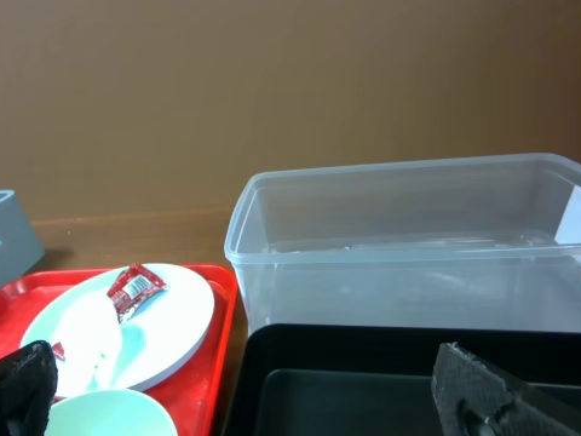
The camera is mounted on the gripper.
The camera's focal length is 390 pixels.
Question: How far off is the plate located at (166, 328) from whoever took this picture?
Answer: 38.3 cm

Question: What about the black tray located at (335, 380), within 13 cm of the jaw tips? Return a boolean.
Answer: false

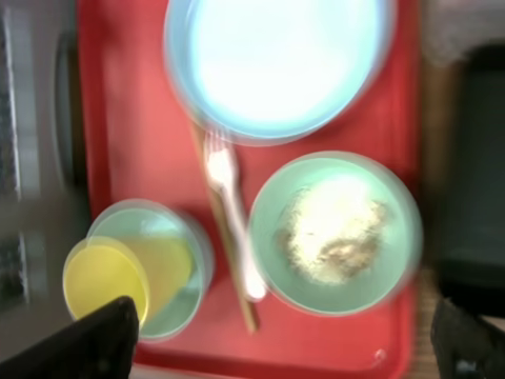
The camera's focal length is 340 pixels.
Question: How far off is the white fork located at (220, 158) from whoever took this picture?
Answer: 30.8 cm

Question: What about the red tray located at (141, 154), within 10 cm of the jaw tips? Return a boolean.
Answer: false

